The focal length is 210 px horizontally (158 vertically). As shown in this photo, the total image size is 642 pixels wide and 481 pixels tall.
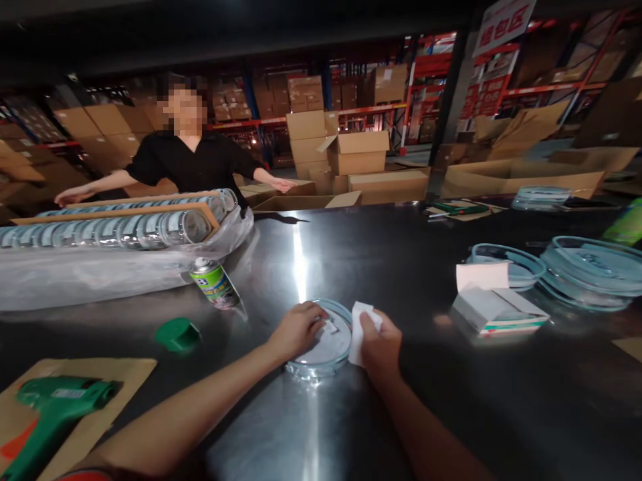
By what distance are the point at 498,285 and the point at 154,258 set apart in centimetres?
82.6

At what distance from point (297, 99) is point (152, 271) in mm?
7311

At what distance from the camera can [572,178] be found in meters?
1.302

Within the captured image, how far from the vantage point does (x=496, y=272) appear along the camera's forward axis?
0.467 metres

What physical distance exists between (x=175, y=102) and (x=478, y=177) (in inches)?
72.27

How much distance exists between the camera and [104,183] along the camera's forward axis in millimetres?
886

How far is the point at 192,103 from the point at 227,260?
1179 millimetres

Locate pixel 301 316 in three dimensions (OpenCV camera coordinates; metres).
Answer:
(-0.033, 0.166, 0.353)

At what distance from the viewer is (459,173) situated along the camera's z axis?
161.3 centimetres

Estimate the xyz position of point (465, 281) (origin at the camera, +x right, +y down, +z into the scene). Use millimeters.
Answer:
(295, 111, 464)

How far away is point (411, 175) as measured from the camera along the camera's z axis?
6.498 feet

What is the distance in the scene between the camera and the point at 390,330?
0.340 metres

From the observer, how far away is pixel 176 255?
1.828 feet

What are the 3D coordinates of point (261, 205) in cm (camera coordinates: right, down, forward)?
(-66.8, -51.6, 227.7)

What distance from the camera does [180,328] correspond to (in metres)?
0.413

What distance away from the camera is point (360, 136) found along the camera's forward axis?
6.502 feet

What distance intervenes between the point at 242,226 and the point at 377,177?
156.7 cm
